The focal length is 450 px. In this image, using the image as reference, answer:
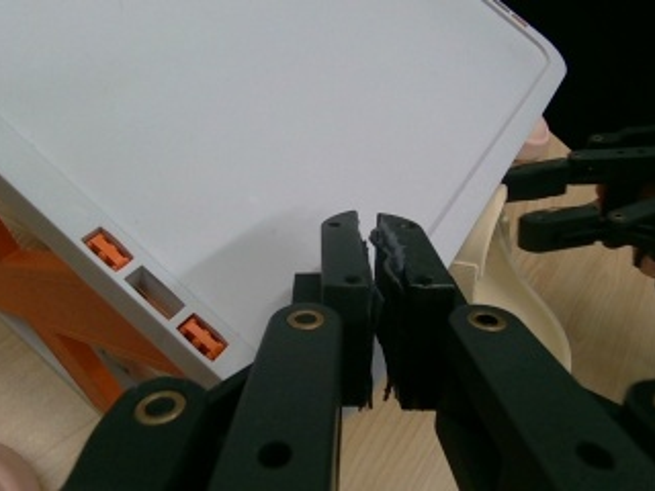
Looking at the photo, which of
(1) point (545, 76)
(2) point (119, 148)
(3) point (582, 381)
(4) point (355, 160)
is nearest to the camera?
(2) point (119, 148)

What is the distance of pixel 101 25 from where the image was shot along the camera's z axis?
12.2 cm

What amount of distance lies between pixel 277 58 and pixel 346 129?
34 millimetres

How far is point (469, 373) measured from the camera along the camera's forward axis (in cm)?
6.3

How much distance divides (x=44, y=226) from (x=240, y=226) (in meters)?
0.04

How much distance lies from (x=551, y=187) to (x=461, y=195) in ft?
0.56

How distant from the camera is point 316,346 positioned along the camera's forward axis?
6.5 centimetres

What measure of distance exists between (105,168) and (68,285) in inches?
1.28

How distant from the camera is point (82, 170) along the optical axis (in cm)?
9.9

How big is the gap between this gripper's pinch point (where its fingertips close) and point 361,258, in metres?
0.03

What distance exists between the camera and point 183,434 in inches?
2.06

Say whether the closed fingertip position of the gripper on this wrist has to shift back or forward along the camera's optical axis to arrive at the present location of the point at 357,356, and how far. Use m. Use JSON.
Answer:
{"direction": "back", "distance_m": 0.032}

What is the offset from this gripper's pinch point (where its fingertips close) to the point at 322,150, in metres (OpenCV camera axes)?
(-0.010, -0.031, 0.022)

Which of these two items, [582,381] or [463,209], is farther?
[582,381]

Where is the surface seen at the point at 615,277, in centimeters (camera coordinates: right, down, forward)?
(29.0, 3.2, 44.7)

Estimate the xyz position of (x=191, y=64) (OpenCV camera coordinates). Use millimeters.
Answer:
(-40, -53, 129)

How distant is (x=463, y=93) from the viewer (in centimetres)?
17.9

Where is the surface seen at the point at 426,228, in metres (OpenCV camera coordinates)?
(0.030, -0.005, 0.133)

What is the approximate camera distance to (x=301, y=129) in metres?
0.13

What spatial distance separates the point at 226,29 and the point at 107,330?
9.9 cm

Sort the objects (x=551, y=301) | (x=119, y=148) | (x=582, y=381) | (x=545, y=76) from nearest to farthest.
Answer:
(x=119, y=148) < (x=545, y=76) < (x=582, y=381) < (x=551, y=301)

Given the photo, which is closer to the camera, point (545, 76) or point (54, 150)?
point (54, 150)

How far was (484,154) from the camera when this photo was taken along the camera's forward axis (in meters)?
0.16

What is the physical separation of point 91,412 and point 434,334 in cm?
21.0

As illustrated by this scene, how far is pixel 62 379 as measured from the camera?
0.22 metres

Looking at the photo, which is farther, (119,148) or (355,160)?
(355,160)

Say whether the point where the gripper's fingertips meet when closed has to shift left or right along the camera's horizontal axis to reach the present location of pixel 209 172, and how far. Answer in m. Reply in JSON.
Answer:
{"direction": "left", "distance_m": 0.039}
